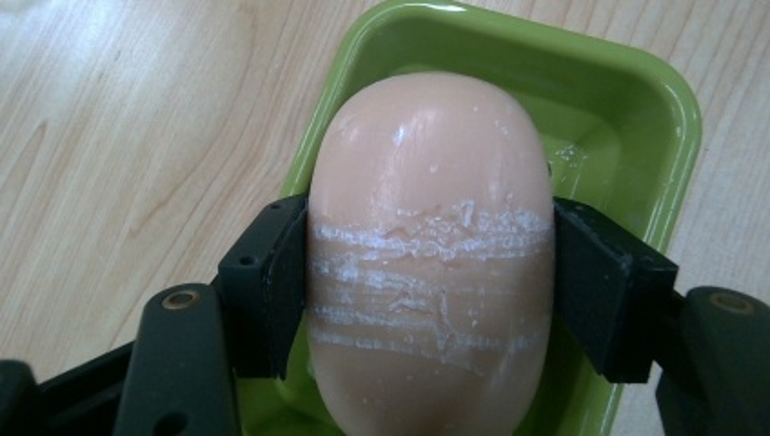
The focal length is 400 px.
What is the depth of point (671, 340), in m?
0.065
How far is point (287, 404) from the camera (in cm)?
10.2
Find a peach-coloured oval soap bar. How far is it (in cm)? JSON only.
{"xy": [431, 215], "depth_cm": 7.1}
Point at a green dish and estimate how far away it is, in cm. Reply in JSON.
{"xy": [605, 97], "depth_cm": 10.6}
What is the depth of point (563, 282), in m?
0.080
